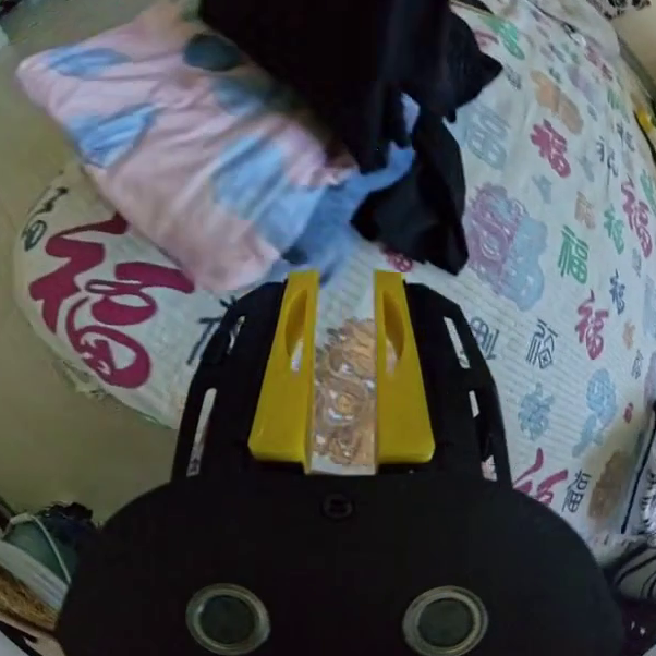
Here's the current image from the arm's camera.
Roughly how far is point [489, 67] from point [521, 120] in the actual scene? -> Somewhere around 13.5 centimetres.
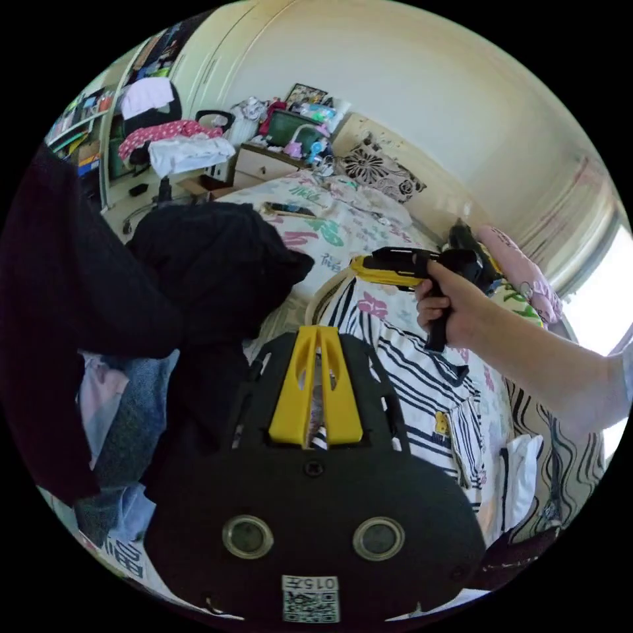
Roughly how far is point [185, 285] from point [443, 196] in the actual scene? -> Somewhere around 177.9 centimetres.
